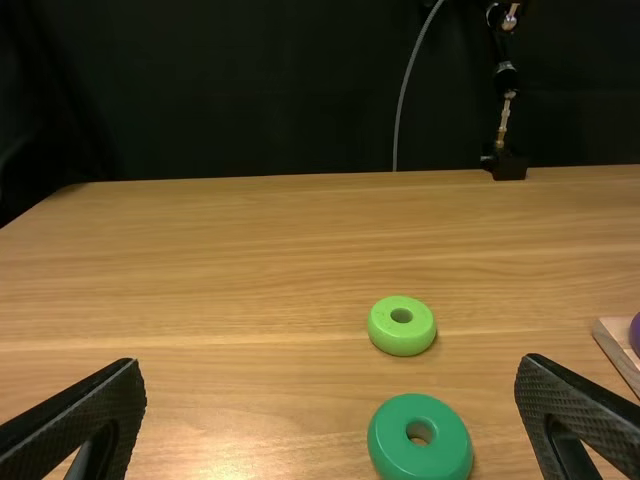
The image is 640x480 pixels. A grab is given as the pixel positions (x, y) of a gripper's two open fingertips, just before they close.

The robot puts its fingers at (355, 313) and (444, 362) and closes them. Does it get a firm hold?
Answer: Yes

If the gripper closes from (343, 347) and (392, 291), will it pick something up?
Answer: No

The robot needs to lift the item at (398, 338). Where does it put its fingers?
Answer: [[354, 326], [448, 338]]

